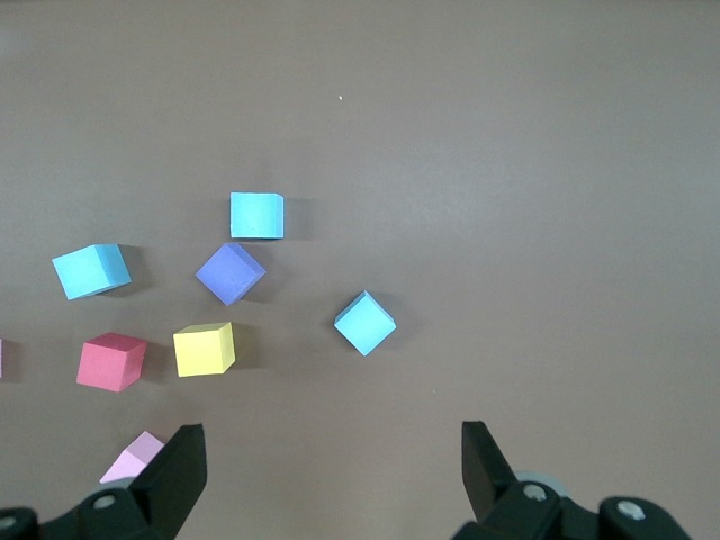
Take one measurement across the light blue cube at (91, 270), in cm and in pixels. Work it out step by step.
Physical size ≈ 6.4 cm
Edge pixels: (83, 247), (100, 293)
Size in the image = √((100 − 83)² + (293 − 247)²) = 49 px
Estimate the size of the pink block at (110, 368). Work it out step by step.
Physical size ≈ 7.9 cm
Edge pixels: (106, 388), (117, 334)
Size in the image = √((117 − 106)² + (388 − 334)²) = 55 px
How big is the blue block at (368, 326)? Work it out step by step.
Physical size ≈ 6.5 cm
Edge pixels: (348, 306), (382, 341)
Size in the image = √((382 − 348)² + (341 − 306)²) = 49 px
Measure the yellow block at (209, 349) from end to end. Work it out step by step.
Physical size ≈ 7.6 cm
Edge pixels: (176, 352), (233, 347)
Size in the image = √((233 − 176)² + (352 − 347)²) = 57 px
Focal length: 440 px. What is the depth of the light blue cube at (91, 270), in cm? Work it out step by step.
Depth = focal length × physical size / size in the image = 440 × 6.4 / 49 = 57.5 cm
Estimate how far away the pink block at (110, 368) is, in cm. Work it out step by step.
Depth = focal length × physical size / size in the image = 440 × 7.9 / 55 = 63.2 cm
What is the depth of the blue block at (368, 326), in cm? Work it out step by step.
Depth = focal length × physical size / size in the image = 440 × 6.5 / 49 = 58.4 cm
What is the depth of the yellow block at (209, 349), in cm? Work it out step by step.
Depth = focal length × physical size / size in the image = 440 × 7.6 / 57 = 58.7 cm
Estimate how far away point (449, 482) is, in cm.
66.5
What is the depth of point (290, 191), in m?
0.63
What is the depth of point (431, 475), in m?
0.66
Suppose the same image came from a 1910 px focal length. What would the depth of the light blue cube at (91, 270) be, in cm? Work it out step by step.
Depth = focal length × physical size / size in the image = 1910 × 6.4 / 49 = 249.5 cm
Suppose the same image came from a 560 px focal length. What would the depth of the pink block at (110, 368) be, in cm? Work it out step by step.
Depth = focal length × physical size / size in the image = 560 × 7.9 / 55 = 80.4 cm
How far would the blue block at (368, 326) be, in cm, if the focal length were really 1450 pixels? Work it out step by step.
Depth = focal length × physical size / size in the image = 1450 × 6.5 / 49 = 192.3 cm
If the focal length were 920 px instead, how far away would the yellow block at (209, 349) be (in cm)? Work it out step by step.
Depth = focal length × physical size / size in the image = 920 × 7.6 / 57 = 122.7 cm
